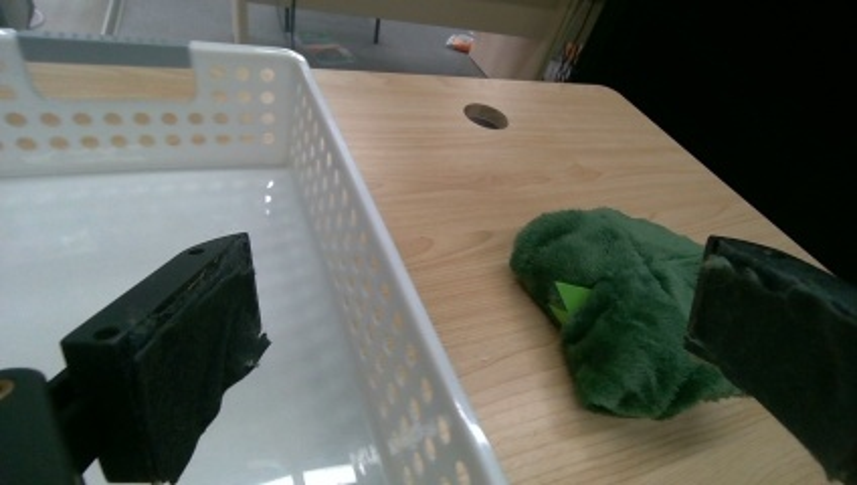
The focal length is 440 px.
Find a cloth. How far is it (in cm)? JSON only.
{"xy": [603, 261], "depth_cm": 25.7}
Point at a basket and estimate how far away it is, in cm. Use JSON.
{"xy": [144, 174], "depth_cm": 28.6}
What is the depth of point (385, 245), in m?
0.182
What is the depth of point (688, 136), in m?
1.137
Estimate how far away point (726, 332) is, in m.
0.082
